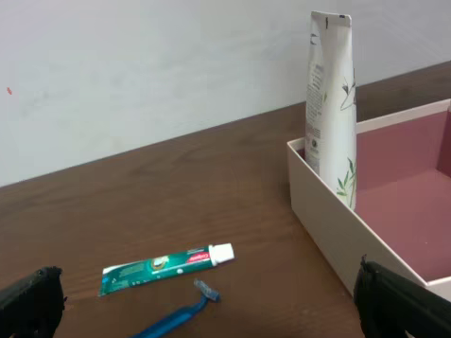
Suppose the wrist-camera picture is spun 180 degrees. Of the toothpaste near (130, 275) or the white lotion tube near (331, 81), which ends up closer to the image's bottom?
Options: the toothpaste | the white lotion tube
the white lotion tube
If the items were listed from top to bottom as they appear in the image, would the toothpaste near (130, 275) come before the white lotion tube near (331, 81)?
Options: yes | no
no
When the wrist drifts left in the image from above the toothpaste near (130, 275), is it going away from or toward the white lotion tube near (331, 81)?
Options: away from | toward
away from
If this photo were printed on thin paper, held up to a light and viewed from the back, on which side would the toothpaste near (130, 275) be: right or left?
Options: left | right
right
